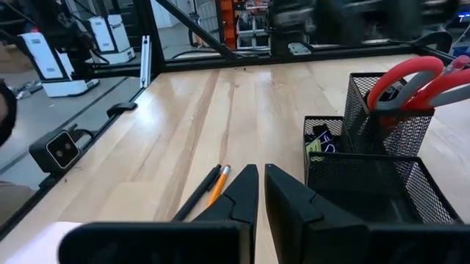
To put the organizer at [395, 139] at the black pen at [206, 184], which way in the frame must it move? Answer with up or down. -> down
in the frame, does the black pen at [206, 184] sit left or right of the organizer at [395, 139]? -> left
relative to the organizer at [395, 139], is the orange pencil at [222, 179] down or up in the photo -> down
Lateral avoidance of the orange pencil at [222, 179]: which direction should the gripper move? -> right
